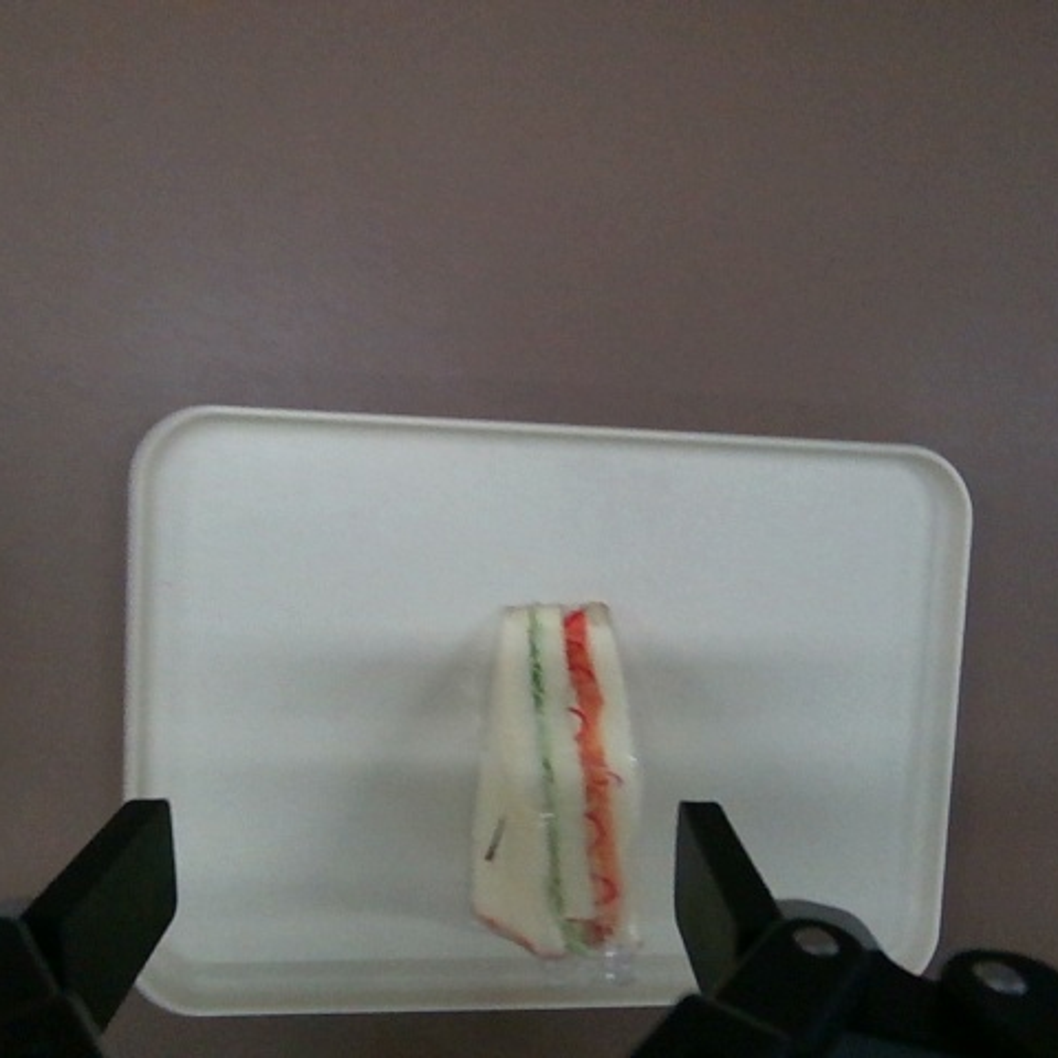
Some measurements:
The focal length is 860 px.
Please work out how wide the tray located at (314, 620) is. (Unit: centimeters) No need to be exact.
Maybe 27 cm.
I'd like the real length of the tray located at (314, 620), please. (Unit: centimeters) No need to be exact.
close to 38 cm
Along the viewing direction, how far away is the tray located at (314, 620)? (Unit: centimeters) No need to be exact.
Somewhere near 38 cm.
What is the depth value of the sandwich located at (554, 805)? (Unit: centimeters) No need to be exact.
Somewhere near 33 cm.
